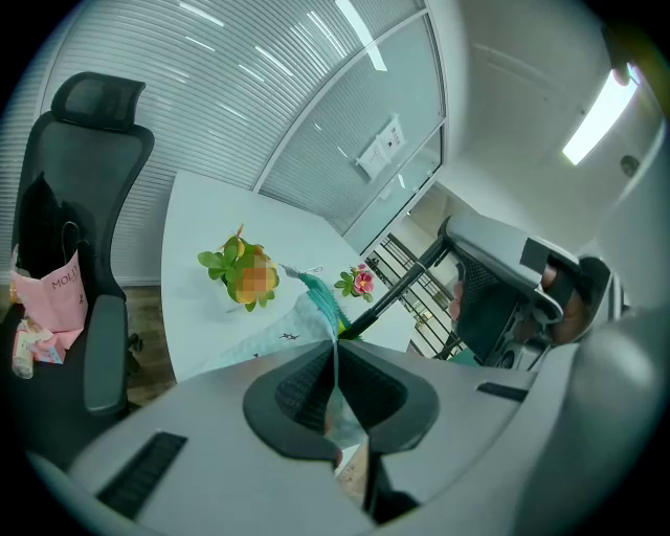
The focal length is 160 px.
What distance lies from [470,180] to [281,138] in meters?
2.653

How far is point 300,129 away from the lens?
2.106ft

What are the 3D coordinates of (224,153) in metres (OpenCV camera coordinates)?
(-0.466, -0.481, 0.517)

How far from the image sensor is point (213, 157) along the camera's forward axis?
0.497 m

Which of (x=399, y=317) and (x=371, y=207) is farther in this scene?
(x=371, y=207)

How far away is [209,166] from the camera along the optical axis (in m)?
0.514

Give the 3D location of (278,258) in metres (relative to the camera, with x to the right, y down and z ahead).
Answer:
(-0.167, -0.021, 0.475)

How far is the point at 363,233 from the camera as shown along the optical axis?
2.126 meters

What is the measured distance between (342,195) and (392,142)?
59.0cm

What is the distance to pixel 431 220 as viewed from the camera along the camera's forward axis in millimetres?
3286

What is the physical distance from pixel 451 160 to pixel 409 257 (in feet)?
5.572

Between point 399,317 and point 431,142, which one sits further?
point 431,142

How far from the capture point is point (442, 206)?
116.69 inches

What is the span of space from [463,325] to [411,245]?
13.859ft

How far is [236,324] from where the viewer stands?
0.246 m

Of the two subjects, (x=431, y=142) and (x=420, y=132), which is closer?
(x=420, y=132)

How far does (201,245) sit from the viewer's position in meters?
0.304
